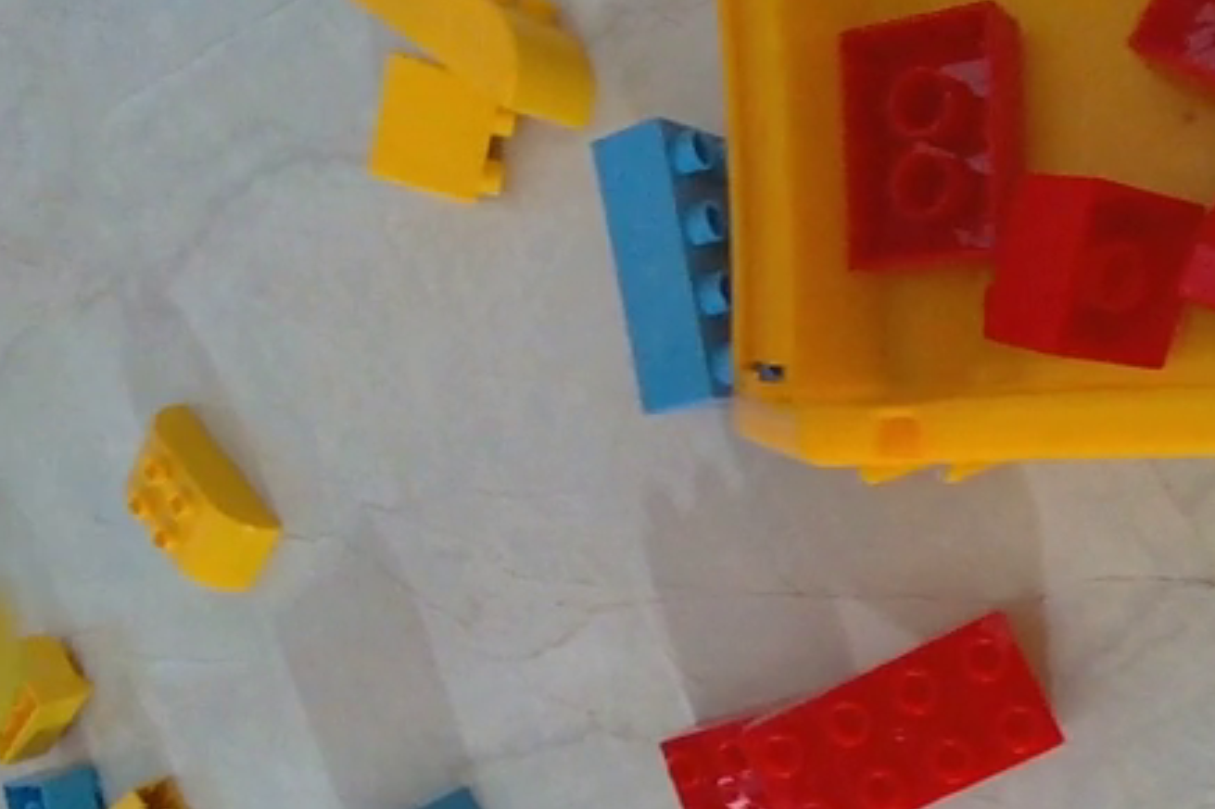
estimated depth of the bins at pixel <1074, 404>:
16.0 centimetres
estimated depth of the blue brick at pixel <671, 257>:
24.3 centimetres
estimated depth of the red brick at pixel <866, 738>:
23.4 centimetres
longest extent of the red brick at pixel <866, 738>:
6.3 centimetres
grip width for the red brick at pixel <866, 738>:
3.1 centimetres
